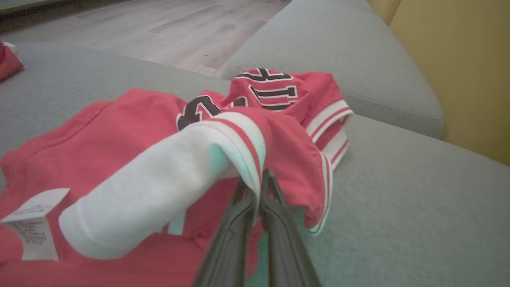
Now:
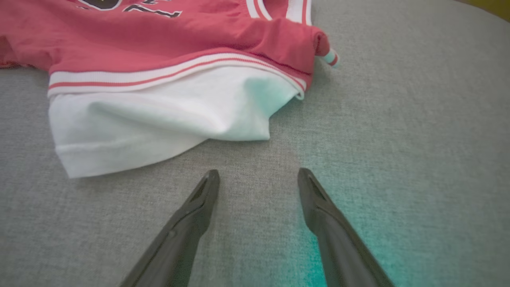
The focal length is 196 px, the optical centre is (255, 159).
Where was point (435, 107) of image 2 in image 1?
out of view
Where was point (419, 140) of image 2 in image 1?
out of view
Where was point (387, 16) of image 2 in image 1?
[459, 215]
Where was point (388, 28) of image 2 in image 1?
[461, 238]
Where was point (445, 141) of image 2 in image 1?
out of view
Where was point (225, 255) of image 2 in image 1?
out of view
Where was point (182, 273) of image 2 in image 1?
on the gripper
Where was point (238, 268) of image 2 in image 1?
out of view
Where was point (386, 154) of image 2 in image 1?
out of view
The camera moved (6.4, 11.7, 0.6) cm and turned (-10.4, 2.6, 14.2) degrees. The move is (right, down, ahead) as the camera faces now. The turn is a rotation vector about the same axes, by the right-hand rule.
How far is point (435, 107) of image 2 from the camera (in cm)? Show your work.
Match in image 1: out of view, so can't triangulate
Depth: about 12.9 cm
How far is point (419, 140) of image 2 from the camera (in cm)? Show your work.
Match in image 1: out of view, so can't triangulate
Depth: about 11.6 cm
